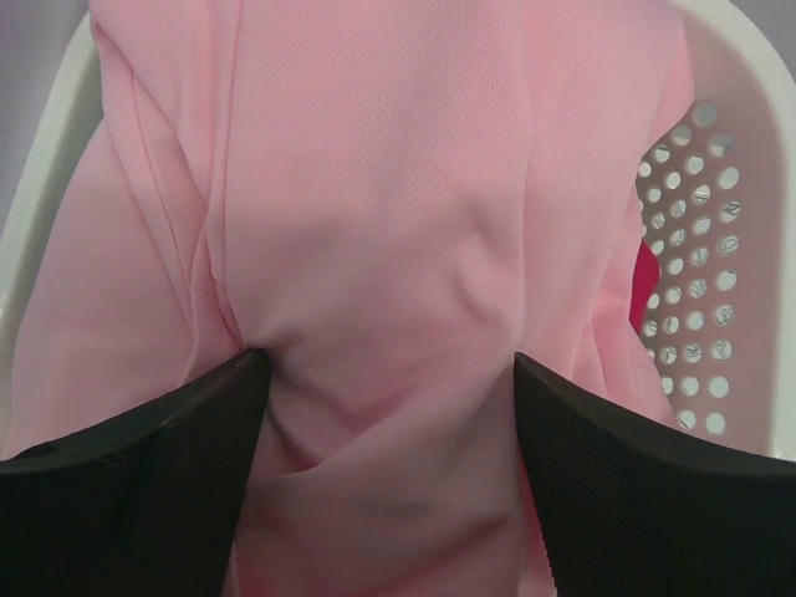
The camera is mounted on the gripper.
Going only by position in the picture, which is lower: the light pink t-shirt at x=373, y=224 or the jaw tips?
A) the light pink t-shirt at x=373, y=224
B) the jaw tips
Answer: B)
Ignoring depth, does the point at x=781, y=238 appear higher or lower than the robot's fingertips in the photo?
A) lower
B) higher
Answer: B)
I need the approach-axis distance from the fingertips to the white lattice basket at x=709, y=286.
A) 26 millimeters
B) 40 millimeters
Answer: A)
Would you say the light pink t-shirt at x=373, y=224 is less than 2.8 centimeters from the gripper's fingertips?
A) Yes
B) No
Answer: B)
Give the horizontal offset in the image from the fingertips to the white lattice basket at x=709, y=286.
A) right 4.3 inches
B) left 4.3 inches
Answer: A)
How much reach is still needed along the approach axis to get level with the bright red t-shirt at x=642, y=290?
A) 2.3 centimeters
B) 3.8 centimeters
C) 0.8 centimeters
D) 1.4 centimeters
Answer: B)
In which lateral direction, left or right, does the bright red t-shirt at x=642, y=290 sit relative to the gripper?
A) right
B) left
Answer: A)
